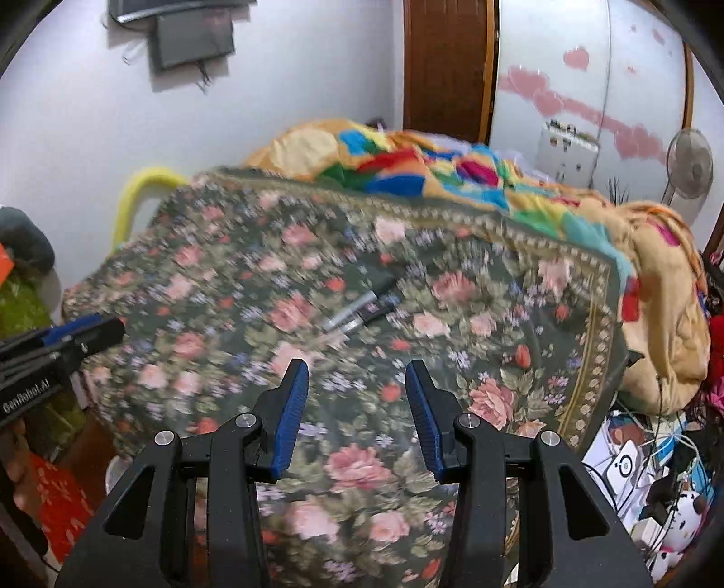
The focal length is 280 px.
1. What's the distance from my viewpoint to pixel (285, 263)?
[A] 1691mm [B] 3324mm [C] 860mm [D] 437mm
D
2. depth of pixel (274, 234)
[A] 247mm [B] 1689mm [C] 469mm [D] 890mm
C
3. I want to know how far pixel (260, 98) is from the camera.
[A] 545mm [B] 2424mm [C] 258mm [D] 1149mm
D
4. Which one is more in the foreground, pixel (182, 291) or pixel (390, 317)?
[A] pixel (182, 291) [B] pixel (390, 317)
B
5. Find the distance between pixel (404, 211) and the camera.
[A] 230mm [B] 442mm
B
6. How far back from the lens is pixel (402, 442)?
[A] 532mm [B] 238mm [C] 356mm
B
